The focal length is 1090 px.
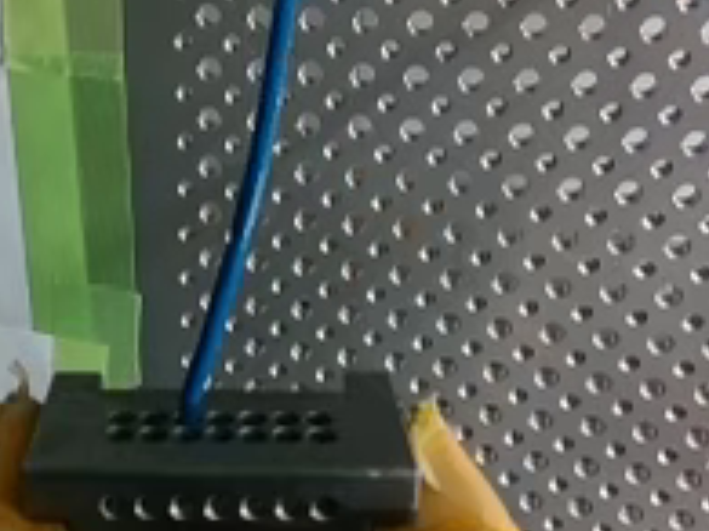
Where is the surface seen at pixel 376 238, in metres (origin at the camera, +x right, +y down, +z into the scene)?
(0.009, -0.011, 0.445)

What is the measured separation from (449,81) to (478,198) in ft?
0.154

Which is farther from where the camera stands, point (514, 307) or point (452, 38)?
point (514, 307)

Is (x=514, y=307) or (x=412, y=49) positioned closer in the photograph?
(x=412, y=49)

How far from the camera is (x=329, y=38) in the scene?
41.6cm

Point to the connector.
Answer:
(223, 430)

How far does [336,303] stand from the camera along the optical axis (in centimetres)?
45.8

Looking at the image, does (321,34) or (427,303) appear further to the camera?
(427,303)

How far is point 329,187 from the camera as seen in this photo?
43.8 cm

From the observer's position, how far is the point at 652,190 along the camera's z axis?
42.6cm

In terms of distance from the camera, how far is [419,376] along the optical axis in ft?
1.529

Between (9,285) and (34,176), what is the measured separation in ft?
0.180

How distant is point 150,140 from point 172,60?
0.113 ft

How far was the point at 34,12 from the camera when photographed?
0.424 meters

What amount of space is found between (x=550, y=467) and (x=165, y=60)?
23.3 cm

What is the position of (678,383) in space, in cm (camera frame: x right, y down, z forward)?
(12.6, 4.7, 45.4)

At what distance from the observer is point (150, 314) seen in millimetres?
470

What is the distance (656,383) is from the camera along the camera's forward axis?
459mm
